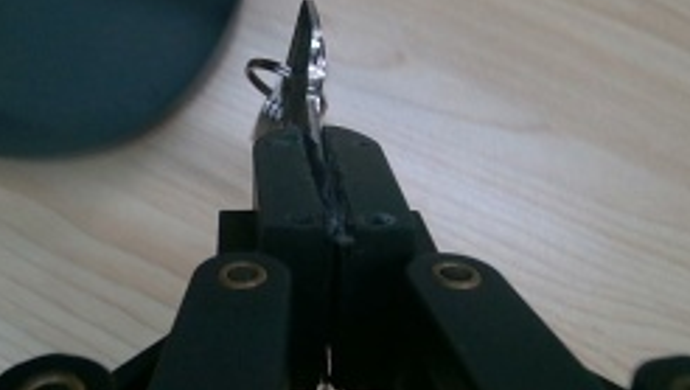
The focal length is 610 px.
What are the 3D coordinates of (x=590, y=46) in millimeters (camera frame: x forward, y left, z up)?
(258, -99, 61)

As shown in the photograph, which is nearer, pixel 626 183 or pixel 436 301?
pixel 436 301

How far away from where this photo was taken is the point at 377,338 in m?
0.087

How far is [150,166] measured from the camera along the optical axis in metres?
0.221

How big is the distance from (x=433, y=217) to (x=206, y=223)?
8.7cm

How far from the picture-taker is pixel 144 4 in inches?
8.57

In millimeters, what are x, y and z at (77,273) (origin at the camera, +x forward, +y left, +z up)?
(216, 98, -29)

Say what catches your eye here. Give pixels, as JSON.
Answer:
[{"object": "ring", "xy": [267, 77]}, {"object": "key", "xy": [304, 74]}]

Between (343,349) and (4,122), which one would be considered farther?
(4,122)

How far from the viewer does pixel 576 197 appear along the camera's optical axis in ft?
0.840

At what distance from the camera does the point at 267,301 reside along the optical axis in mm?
70

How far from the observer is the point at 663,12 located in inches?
10.45

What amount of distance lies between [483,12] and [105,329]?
19.1cm

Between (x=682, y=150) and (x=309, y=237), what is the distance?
0.758ft

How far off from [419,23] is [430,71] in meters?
0.020

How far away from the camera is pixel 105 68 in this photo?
215mm

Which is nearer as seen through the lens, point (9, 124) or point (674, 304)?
point (9, 124)

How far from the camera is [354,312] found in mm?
86
